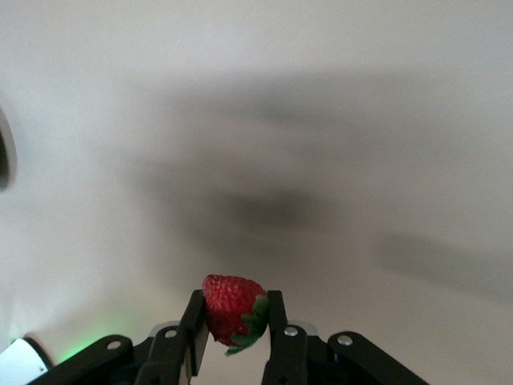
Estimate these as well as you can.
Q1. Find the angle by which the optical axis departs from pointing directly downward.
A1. About 33 deg.

